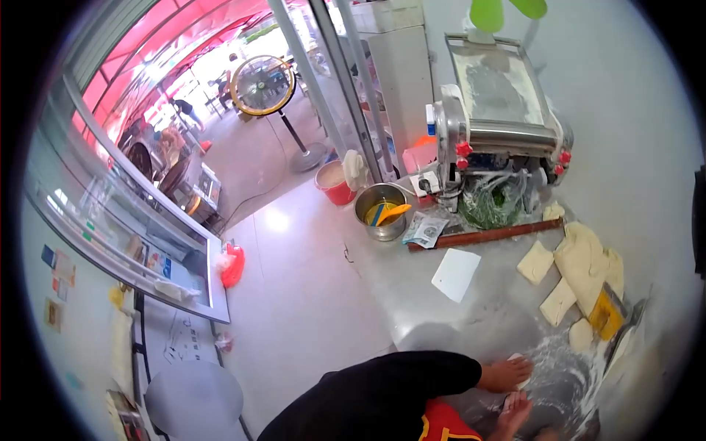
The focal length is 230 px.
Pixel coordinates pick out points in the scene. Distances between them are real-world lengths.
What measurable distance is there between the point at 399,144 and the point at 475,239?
0.808 metres

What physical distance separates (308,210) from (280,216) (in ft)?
0.963

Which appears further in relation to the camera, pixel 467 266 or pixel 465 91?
pixel 467 266

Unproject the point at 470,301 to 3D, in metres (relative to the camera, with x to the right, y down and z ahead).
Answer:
(0.281, 0.212, 0.546)

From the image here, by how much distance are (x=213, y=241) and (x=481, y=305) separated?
2129 millimetres

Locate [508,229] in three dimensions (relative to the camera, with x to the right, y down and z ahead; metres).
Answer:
(0.423, 0.019, 0.581)

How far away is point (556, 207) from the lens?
55.7cm

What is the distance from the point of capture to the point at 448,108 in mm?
434

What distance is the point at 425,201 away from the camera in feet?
2.438

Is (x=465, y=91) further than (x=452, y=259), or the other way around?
(x=452, y=259)

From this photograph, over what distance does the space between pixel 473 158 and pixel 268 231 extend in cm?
177.2

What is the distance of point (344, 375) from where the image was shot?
0.754 feet

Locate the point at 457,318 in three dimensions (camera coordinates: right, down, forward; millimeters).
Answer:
(241, 253, 530)

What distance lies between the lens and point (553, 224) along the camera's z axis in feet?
1.808

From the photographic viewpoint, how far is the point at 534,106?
16.35 inches

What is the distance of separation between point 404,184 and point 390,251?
0.806 ft

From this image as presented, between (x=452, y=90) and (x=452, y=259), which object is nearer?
(x=452, y=90)

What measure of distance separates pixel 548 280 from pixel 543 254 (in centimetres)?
8.4

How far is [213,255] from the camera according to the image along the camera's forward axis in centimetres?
165.1

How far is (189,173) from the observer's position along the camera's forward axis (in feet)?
5.786

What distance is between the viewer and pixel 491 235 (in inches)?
23.25
